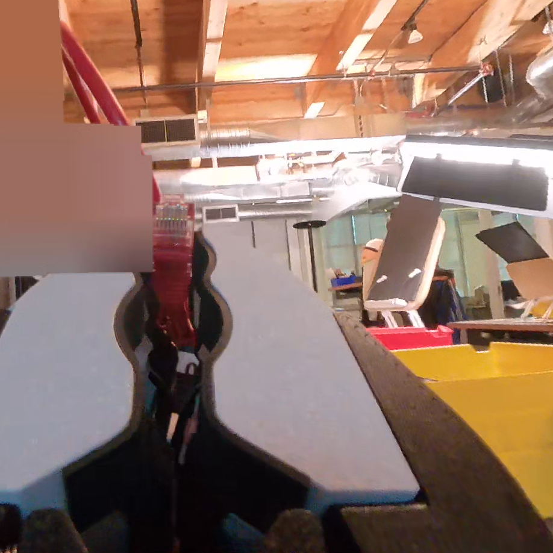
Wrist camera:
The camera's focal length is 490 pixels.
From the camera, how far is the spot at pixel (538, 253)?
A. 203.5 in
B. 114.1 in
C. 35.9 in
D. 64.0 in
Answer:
B.
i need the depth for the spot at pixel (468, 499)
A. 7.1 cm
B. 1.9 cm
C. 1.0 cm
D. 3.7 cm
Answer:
A.
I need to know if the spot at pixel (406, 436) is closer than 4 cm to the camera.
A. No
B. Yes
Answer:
A.
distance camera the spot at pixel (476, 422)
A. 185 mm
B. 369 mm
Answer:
B.
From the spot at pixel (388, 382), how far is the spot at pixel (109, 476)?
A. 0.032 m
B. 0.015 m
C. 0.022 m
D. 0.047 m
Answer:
D.
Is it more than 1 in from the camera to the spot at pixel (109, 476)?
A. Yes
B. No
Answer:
A.
